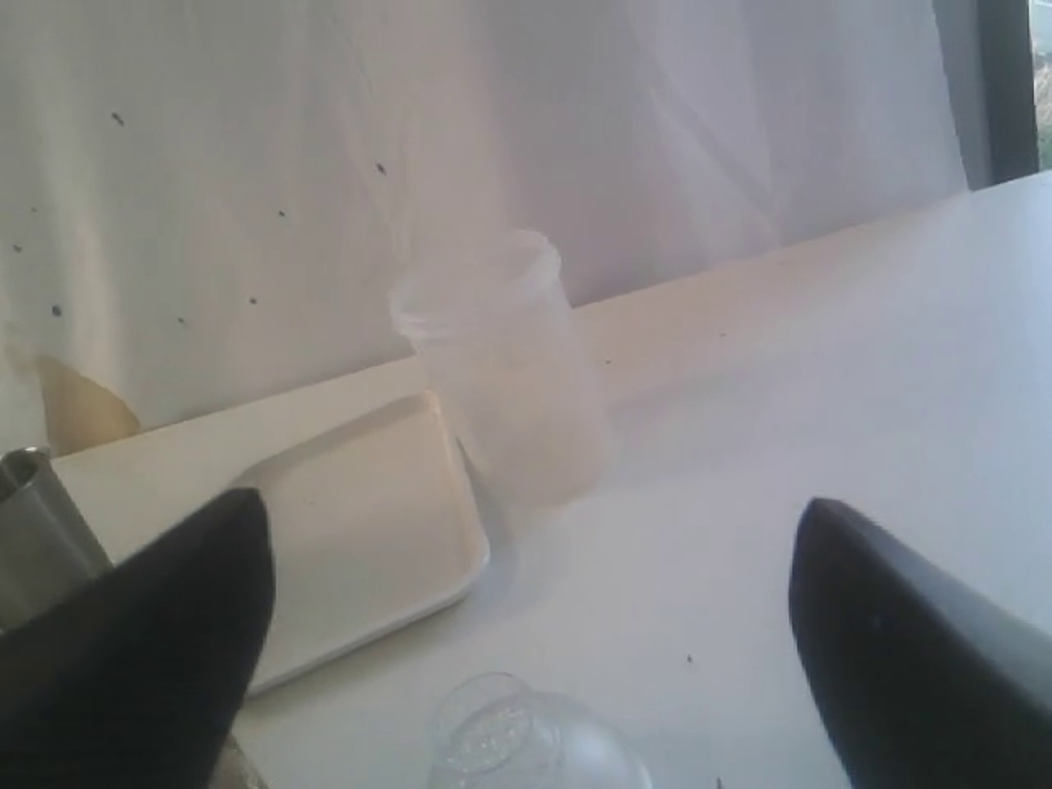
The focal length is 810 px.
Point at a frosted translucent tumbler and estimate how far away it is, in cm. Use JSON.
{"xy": [484, 316], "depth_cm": 41.9}
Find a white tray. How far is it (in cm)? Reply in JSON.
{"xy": [378, 535], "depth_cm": 51.2}
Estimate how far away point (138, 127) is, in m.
0.66
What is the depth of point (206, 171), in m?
0.68
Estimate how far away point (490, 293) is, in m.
0.42
